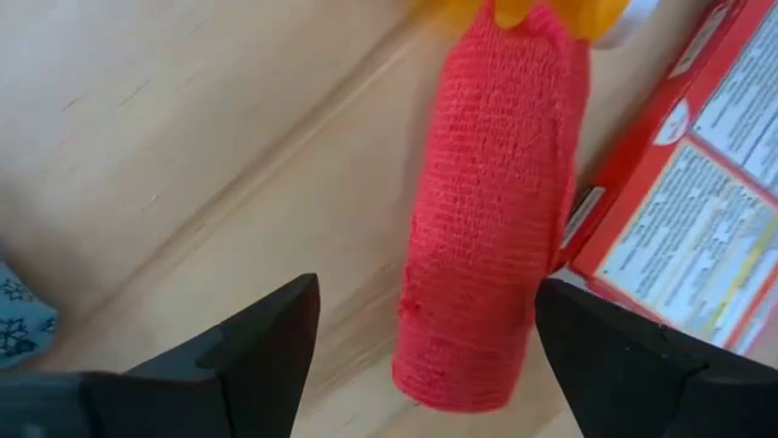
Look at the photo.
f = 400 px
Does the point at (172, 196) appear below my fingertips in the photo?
No.
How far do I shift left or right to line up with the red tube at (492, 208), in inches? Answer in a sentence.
I'd say 0.7 inches right.
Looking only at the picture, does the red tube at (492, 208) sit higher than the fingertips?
Yes.
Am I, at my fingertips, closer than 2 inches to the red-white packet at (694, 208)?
No.
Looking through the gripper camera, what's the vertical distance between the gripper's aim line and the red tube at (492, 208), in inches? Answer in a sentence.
That's 0.9 inches up, gripper frame.
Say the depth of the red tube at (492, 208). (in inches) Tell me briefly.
4.2 inches from the camera.
